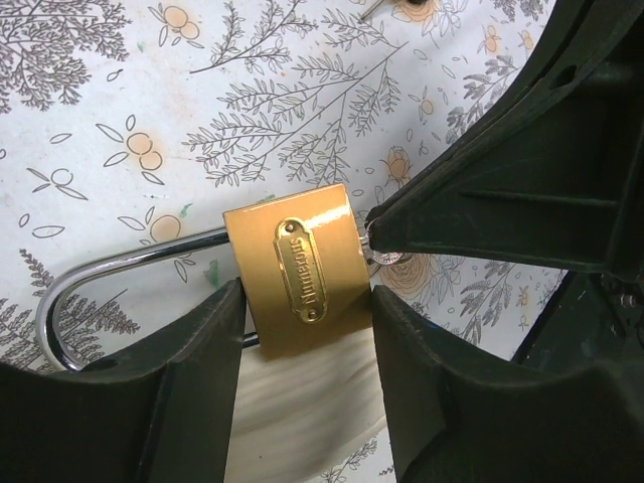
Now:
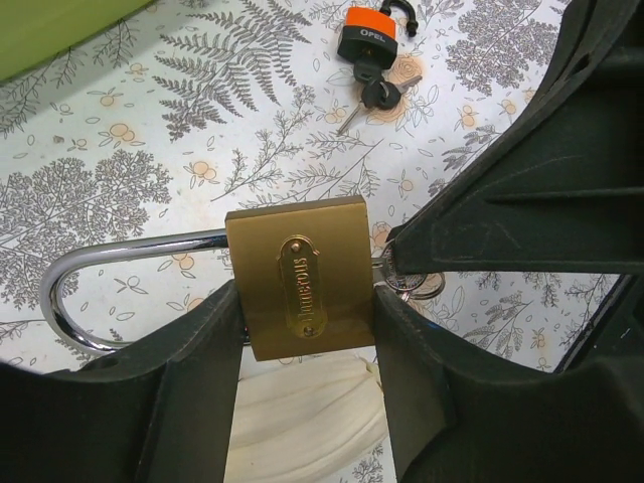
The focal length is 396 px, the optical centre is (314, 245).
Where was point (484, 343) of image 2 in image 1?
[480, 299]
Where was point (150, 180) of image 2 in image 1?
[92, 15]
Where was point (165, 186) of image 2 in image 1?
[118, 32]
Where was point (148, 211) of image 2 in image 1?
[88, 67]
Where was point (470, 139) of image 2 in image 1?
[490, 67]
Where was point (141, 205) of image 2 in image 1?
[76, 54]
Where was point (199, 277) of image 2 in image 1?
[169, 184]
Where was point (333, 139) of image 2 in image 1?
[354, 25]
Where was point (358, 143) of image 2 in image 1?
[381, 39]
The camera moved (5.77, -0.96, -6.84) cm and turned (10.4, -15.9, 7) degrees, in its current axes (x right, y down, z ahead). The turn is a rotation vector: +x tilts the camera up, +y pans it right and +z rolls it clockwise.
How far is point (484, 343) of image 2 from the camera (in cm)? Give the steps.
Match in image 1: (480, 299)
Lens distortion: small
Corrected for the turn = (480, 299) rotated by (-10.4, 15.9, -7) degrees = (654, 359)
Shift in x = 654 − 484 = 170 px
Pixels from centre = 654 − 314 = 340 px
Depth = (focal length × move right − pixels from centre × move ahead) / shift = (396 × 5.77 − 340 × (-6.84)) / 170 = (2284.92 − (-2325.6)) / 170 = 4610.52 / 170 = 27.1 cm
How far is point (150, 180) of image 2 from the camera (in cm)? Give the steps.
Match in image 1: (92, 15)
Lens distortion: small
Corrected for the turn = (92, 15) rotated by (-10.4, 15.9, -7) degrees = (213, 138)
Shift in x = 213 − 150 = 63 px
Pixels from centre = 213 − 314 = -101 px
Depth = (focal length × move right − pixels from centre × move ahead) / shift = (396 × 5.77 − (-101) × (-6.84)) / 63 = (2284.92 − 690.84) / 63 = 1594.08 / 63 = 25.3 cm
